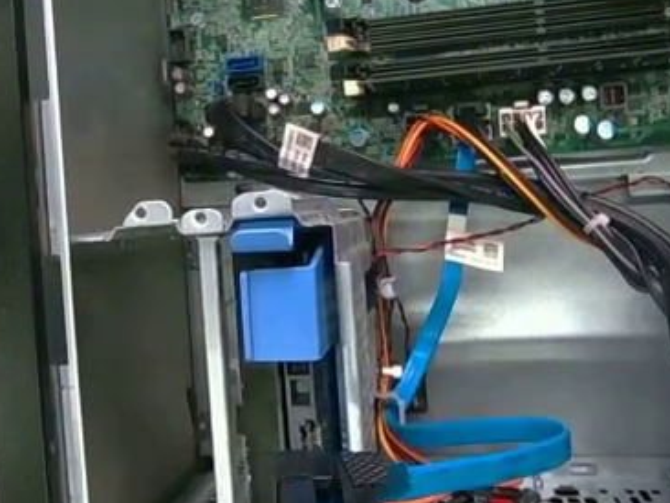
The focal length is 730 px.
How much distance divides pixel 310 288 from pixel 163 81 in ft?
0.575

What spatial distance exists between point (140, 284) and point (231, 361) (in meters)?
0.104

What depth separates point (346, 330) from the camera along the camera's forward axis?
0.707 feet

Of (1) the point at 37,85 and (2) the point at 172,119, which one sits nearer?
(1) the point at 37,85

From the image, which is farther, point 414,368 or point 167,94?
point 167,94

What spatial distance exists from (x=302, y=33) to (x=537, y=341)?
0.183m

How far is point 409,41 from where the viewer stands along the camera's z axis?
327mm

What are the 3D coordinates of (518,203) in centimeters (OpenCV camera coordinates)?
(7.0, -1.9, 28.4)

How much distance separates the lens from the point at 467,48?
12.85 inches

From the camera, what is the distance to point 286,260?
0.209 meters

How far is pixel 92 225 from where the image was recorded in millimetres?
245

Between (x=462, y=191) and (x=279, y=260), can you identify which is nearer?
(x=279, y=260)

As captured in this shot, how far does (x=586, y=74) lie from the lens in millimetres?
318

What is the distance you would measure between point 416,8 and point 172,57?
0.118 metres

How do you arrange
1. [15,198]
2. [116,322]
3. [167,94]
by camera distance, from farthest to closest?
[167,94] > [116,322] > [15,198]

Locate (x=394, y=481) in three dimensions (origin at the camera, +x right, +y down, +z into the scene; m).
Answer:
(0.013, 0.051, 0.166)

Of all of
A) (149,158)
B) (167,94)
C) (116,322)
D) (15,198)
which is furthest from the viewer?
(167,94)

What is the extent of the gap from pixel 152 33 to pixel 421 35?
123 mm

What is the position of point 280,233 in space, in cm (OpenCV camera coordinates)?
(-1.5, -0.5, 20.1)

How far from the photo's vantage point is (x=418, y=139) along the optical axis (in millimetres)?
302

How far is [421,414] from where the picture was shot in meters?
0.364

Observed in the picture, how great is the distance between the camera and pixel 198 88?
1.144 feet

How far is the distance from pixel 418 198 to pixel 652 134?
0.379 feet
